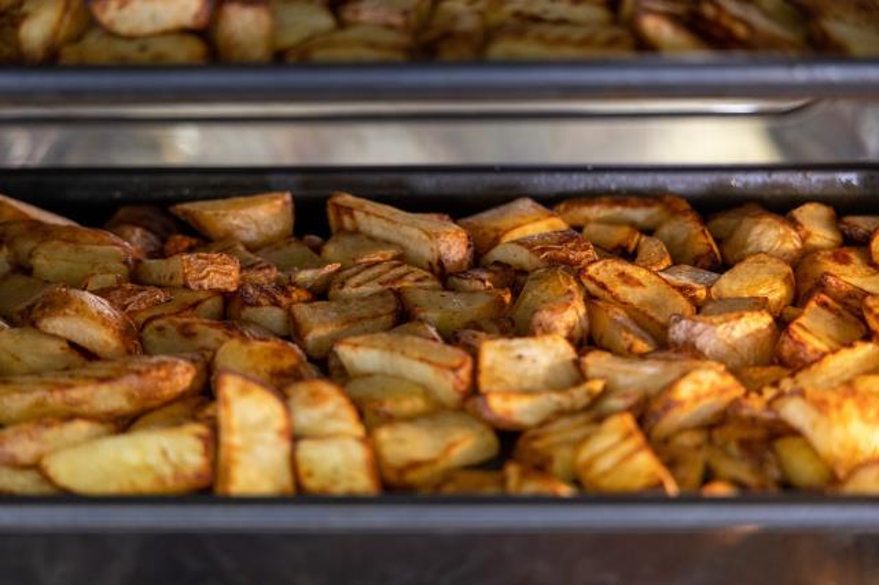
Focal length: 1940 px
Q1. How much distance lies between the spot at pixel (187, 445) and the pale potato piece at (136, 463), point to point?
A1. That's roughly 2.0 cm.

Q2. What's the camera depth reading for the pale potato piece at (136, 463)?
A2. 71.0 cm or so.

Q3. What's the camera depth reading for the spot at pixel (187, 445)?
A3. About 71.1 cm.

Q4. i need the depth for the spot at pixel (132, 390)
A4. The spot at pixel (132, 390) sits about 74.5 cm away.

Q5. Please report the distance between the lens and the spot at pixel (65, 94).
A5. Estimated at 63.6 cm.

Q6. Estimate the camera's range to the spot at pixel (466, 95).
A6. It's 63.1 cm away.

Q7. What is the true 3D distance from the spot at pixel (132, 390) to the spot at pixel (466, 95)?
A7. I'd say 19.8 cm.

